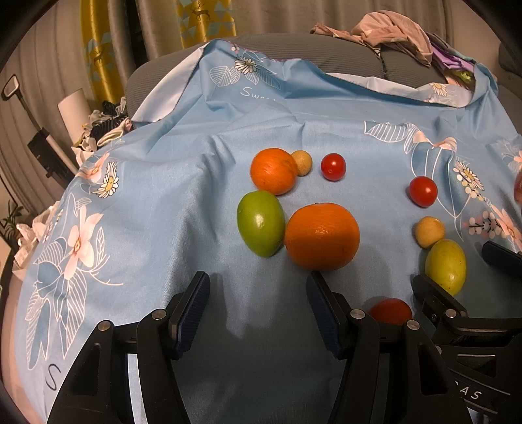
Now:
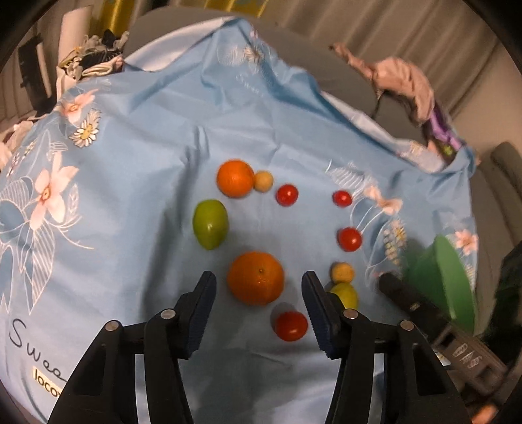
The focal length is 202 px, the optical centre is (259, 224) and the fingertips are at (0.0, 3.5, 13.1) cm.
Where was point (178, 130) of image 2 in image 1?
[192, 146]
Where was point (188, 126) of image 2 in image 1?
[201, 139]
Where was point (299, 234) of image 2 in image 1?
[364, 205]
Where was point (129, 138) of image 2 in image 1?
[147, 172]
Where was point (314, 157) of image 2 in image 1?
[345, 123]
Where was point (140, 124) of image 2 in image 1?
[157, 158]
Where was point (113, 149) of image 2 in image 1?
[134, 187]
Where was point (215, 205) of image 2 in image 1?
[260, 195]
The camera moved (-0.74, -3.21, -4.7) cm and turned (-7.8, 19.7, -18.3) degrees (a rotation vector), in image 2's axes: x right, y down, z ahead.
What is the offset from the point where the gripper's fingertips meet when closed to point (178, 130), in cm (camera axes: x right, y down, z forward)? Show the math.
In image 1: (192, 146)
Lens distortion: large, but it has little effect on this depth
Corrected for the turn = (192, 146) rotated by (7.8, -19.7, 18.3) degrees = (136, 59)
Disparity in y = 59 - 130 = -71 px
Pixels from centre = 59 - 224 = -165 px
Depth = (focal length * move down - pixels from centre * move ahead) / disparity = (202 * (-3.21) - (-165) * (-4.7)) / (-71) = (-648.42 - 775.5) / (-71) = -1423.92 / (-71) = 20.1 cm
Right of the camera: about -9.3 cm
Down from the camera: about -10.8 cm
From the fingertips = (right, down, depth) - fingertips = (-9.3, -10.8, 20.1) - (0.0, 3.5, 13.1) = (-9.3, -14.3, 7.0) cm
Would the fingertips close on that exact spot? no
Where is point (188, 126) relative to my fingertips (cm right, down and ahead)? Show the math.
In image 1: (201, 139)
Lens distortion: large, but it has little effect on this depth
Corrected for the turn = (201, 139) rotated by (7.8, -19.7, 18.3) degrees = (151, 57)
Disparity in y = 57 - 126 = -69 px
Pixels from centre = 57 - 224 = -167 px
Depth = (focal length * move down - pixels from centre * move ahead) / disparity = (202 * (-3.21) - (-167) * (-4.7)) / (-69) = (-648.42 - 784.9) / (-69) = -1433.32 / (-69) = 20.8 cm
Right of the camera: about -8.4 cm
Down from the camera: about -11.6 cm
From the fingertips = (right, down, depth) - fingertips = (-8.4, -11.6, 20.8) - (0.0, 3.5, 13.1) = (-8.4, -15.1, 7.7) cm
Would the fingertips close on that exact spot? no
